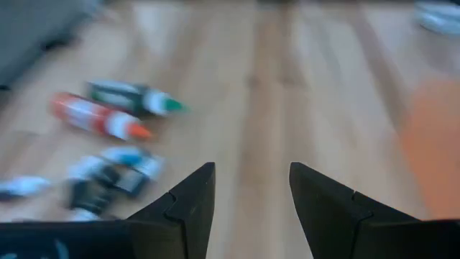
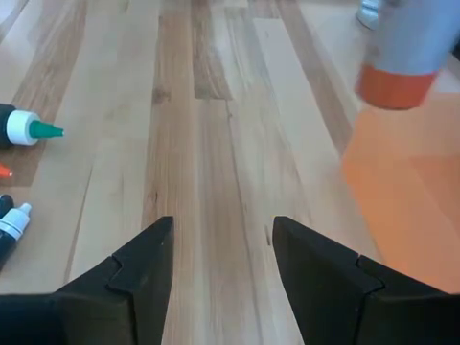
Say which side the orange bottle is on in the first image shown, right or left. left
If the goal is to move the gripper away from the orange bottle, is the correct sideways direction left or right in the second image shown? left
